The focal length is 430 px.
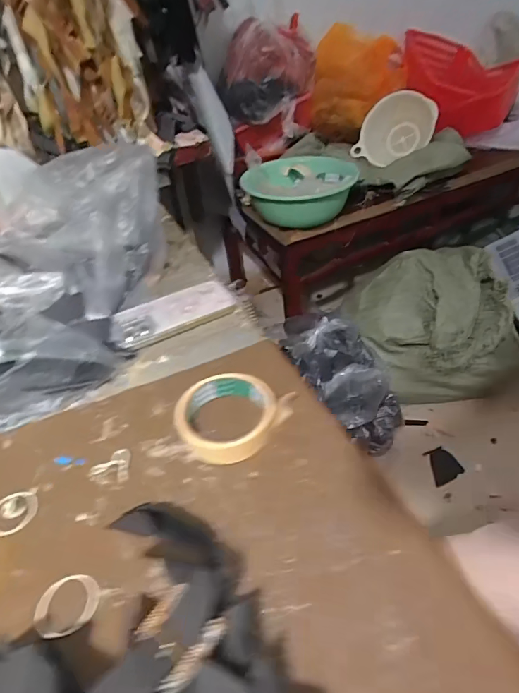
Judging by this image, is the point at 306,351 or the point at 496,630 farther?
the point at 306,351

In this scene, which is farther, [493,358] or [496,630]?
[493,358]

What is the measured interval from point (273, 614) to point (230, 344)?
306 millimetres

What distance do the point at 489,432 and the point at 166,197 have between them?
1.238 m

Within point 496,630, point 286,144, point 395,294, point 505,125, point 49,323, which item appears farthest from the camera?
point 505,125

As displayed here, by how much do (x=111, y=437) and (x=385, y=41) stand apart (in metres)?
1.668

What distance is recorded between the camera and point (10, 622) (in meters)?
0.306

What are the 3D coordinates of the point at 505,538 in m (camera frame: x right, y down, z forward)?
(0.301, 0.235, 0.523)

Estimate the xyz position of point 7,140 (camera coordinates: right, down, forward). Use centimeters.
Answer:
(-55.8, -45.5, 94.5)

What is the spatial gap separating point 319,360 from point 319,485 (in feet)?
2.518

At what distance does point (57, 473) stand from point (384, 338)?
967 mm

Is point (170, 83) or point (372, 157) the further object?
point (372, 157)

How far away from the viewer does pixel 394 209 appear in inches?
50.20

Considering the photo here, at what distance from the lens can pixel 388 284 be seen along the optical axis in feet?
3.982

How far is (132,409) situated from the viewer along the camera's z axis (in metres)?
0.444

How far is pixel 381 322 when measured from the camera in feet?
3.881

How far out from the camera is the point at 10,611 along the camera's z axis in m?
0.312

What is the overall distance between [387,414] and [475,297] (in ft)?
1.370

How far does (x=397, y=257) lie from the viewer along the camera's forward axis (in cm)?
126.6

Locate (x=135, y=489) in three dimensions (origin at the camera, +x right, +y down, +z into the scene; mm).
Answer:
(-110, 126, 376)

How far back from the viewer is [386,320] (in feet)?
3.864

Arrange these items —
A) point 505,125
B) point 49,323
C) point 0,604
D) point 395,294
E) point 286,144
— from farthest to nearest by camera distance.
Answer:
point 505,125, point 286,144, point 395,294, point 49,323, point 0,604

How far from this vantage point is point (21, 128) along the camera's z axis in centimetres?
92.9
